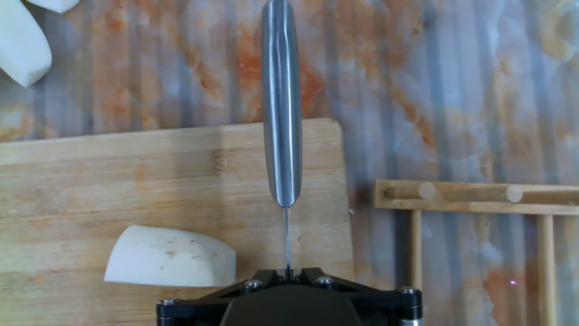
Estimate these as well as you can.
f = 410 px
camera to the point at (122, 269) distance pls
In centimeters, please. 26.6 cm
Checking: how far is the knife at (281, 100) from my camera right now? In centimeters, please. 17.6 cm
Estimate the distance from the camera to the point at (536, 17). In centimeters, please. 32.6 cm
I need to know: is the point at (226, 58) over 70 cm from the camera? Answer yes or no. no
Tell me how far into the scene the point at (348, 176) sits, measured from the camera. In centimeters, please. 32.0 cm
